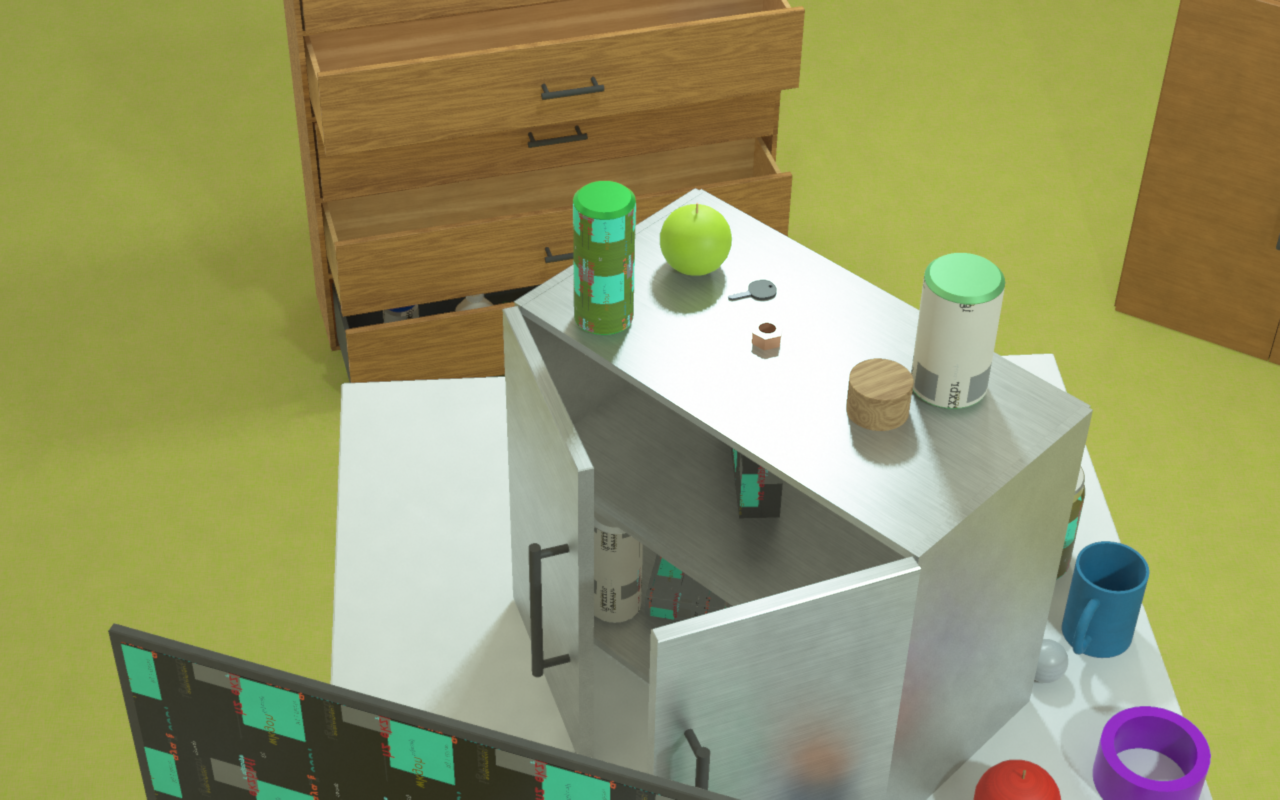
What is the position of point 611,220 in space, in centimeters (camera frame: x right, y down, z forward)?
(-2.4, -15.0, 172.9)

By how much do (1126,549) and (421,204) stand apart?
1.796 meters

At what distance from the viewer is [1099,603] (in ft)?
6.547

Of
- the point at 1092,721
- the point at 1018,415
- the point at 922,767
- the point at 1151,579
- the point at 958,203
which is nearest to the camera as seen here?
the point at 1018,415

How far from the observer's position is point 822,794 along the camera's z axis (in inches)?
69.44

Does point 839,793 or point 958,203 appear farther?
point 958,203

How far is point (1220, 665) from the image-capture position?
311.7cm

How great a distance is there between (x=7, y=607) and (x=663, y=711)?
184.7 cm

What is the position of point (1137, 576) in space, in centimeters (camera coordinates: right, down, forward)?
(49.0, 17.4, 203.6)

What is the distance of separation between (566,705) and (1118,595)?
0.540 metres

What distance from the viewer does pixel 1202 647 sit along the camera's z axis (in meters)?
3.144

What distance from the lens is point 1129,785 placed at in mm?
1876

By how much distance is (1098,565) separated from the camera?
6.746 feet

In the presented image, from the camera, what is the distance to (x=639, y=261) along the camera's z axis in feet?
6.220

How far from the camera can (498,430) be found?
228.2 centimetres

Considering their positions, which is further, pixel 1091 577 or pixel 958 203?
pixel 958 203

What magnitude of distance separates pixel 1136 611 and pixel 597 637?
20.80 inches
